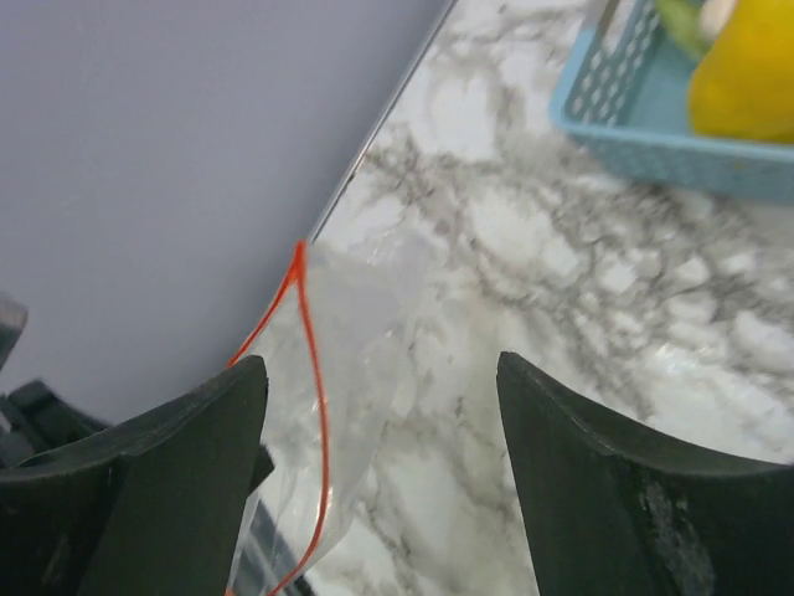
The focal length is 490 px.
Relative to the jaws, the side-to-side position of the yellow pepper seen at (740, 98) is sixteen centimetres right.
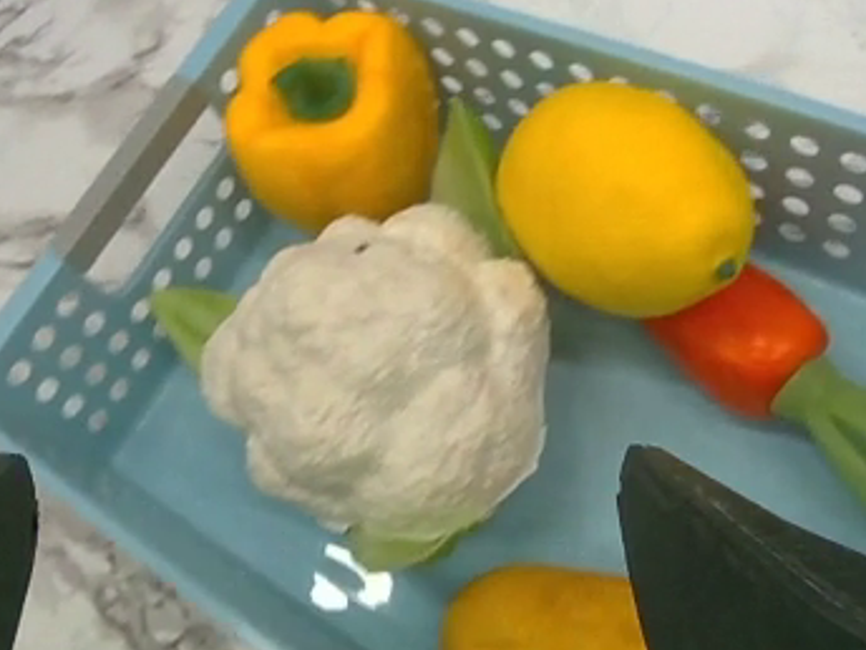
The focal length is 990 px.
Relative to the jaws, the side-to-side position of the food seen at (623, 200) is eight centimetres right.
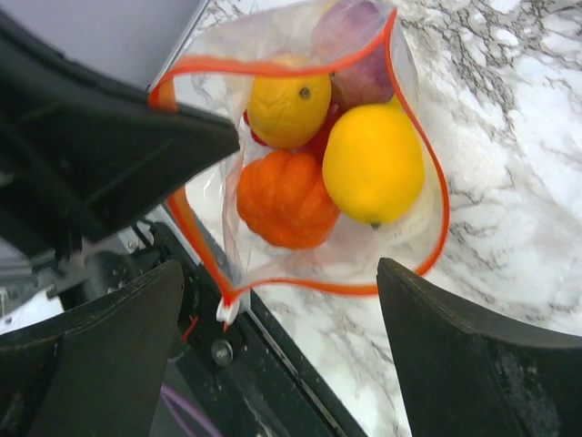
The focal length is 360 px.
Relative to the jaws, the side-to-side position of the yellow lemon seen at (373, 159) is six centimetres right.
